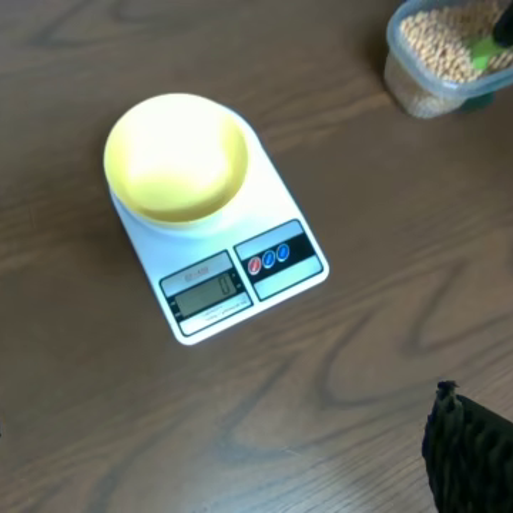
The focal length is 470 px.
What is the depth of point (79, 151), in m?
0.467
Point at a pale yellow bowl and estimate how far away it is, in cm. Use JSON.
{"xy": [177, 151], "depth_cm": 42.1}
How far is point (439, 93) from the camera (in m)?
0.429
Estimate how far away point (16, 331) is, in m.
0.406
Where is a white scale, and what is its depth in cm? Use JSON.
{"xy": [228, 268], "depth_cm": 41.2}
